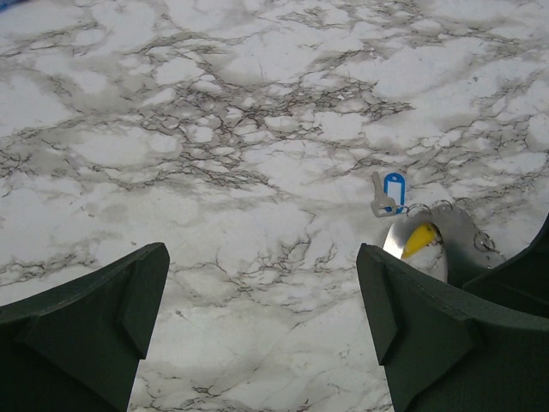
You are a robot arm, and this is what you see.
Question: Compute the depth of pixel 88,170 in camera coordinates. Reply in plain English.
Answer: I'd say 35.4 centimeters.

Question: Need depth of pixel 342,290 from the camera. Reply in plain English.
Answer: That's 32.4 centimeters.

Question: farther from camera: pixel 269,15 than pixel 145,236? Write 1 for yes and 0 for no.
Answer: 1

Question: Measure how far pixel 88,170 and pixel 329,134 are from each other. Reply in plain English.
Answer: About 26.7 centimeters.

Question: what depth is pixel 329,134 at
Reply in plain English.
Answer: Roughly 38.9 centimeters from the viewpoint.

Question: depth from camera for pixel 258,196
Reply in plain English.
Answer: About 35.5 centimeters.

